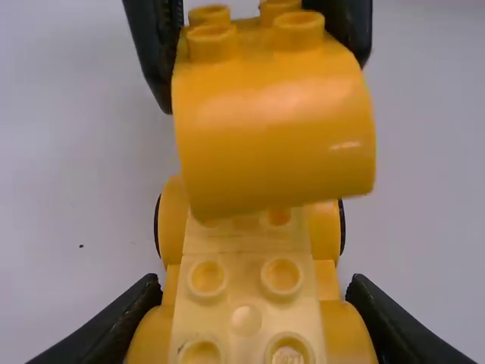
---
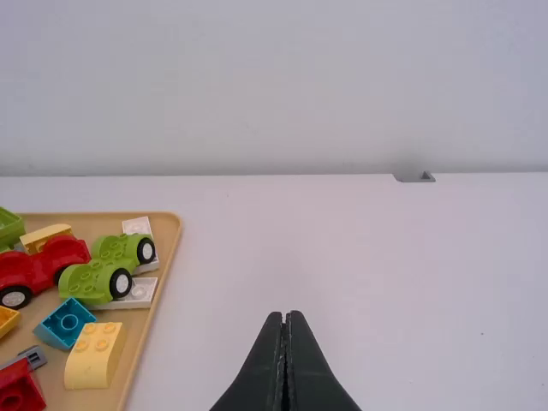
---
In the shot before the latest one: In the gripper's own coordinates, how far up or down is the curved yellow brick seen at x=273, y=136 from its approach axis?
2.3 in up
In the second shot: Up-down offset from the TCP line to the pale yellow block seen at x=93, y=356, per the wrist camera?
5.8 in down
